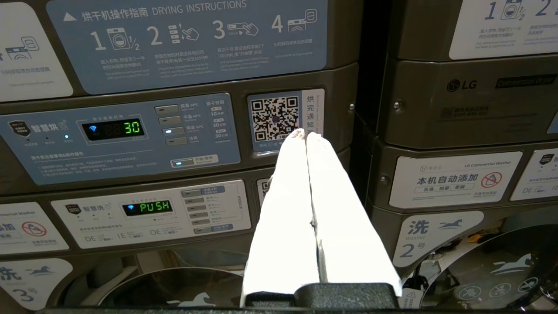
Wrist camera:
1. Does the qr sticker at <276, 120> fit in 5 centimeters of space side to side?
No
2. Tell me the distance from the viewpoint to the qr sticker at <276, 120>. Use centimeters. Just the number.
38.5
